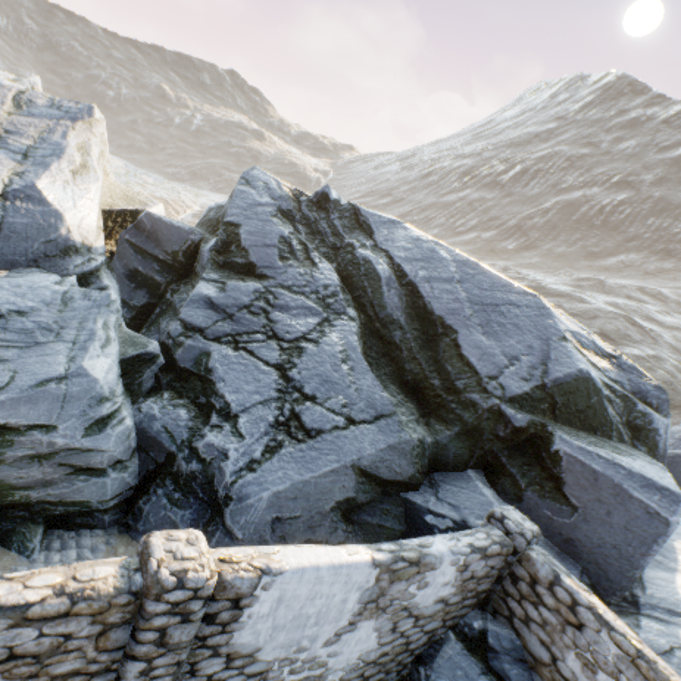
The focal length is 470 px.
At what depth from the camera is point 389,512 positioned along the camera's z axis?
9948mm

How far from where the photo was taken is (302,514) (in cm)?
852

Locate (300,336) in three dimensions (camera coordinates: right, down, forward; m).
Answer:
(-0.95, -0.12, 10.80)

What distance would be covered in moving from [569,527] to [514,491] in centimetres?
114

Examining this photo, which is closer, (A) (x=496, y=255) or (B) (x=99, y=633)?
(B) (x=99, y=633)

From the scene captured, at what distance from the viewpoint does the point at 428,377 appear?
11.6 metres

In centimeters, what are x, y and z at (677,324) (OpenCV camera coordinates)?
(2809, -147, 4285)

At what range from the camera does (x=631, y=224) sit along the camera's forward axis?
69.5 metres

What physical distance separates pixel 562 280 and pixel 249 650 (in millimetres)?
49938

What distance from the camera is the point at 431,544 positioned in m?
7.33

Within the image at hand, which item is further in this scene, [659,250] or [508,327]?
[659,250]

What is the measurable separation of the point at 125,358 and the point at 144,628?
6.31m

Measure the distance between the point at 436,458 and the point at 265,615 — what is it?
5.82m

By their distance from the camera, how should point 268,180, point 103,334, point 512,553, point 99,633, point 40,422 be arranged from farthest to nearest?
point 268,180, point 103,334, point 512,553, point 40,422, point 99,633

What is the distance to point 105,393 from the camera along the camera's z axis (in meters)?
8.08

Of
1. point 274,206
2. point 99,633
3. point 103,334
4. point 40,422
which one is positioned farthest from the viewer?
point 274,206

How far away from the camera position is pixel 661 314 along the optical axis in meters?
44.8

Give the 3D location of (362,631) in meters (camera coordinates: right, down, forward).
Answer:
(0.28, 4.18, 6.97)

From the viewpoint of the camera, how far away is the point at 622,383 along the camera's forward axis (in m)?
13.5

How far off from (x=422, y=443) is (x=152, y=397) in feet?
19.2

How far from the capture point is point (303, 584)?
578cm

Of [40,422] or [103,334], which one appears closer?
[40,422]

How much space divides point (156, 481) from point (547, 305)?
10809mm
